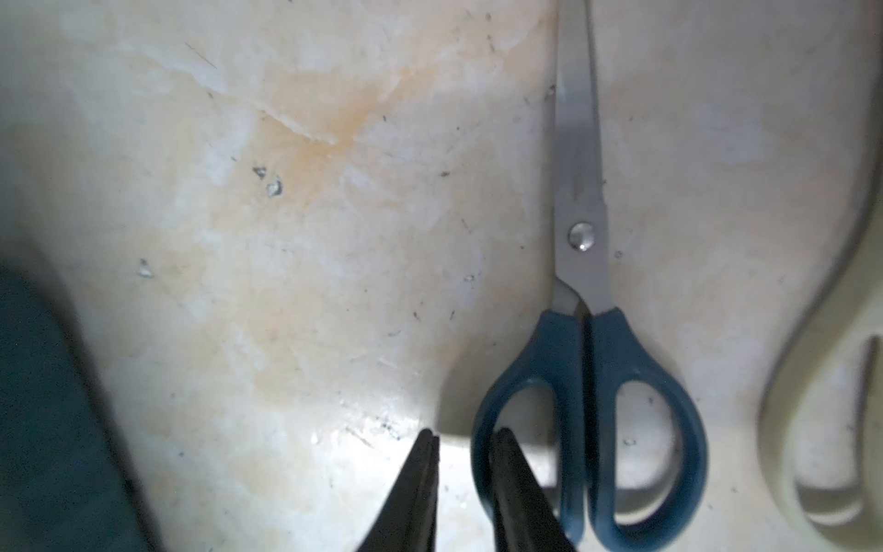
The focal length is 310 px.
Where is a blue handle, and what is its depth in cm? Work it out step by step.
Location: (623, 363)
Opposite edges: (587, 430), (703, 429)
Size in the image = sqrt((703 - 587)^2 + (430 - 429)^2) = 116 px
True size: about 3.3 cm
Depth = focal length * true size / size in the image = 310 * 3.3 / 116 = 8.8 cm
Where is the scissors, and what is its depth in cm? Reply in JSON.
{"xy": [581, 355], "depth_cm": 9.0}
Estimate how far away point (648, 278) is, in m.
0.092
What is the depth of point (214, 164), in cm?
9.7
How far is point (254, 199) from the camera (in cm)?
9.8
